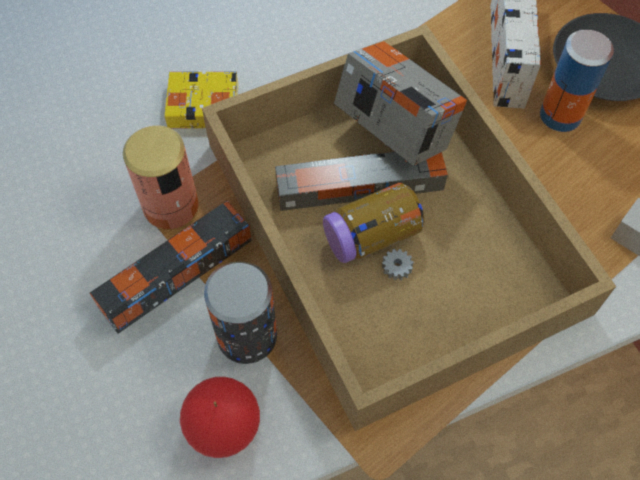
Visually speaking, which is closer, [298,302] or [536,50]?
[298,302]

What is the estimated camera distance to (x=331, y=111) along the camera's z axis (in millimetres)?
1032

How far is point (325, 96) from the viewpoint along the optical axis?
3.328ft

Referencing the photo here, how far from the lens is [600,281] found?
0.838 m

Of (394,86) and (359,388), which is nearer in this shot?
(359,388)

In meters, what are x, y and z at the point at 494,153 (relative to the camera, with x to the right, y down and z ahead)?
(0.204, -0.101, 0.945)

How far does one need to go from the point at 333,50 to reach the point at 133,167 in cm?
36.5

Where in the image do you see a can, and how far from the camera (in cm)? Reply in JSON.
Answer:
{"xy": [161, 176], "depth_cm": 85.1}

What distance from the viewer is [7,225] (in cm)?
95.6

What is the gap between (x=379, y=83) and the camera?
0.912 m

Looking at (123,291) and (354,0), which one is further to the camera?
(354,0)

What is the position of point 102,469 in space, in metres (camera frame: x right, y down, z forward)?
(-0.221, 0.233, 0.821)

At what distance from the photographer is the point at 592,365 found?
1.729 meters

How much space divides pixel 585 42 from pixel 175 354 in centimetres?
57.6

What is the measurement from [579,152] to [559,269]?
0.180m

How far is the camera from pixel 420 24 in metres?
1.108

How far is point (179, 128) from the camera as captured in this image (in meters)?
1.024

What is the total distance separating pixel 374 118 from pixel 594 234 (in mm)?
292
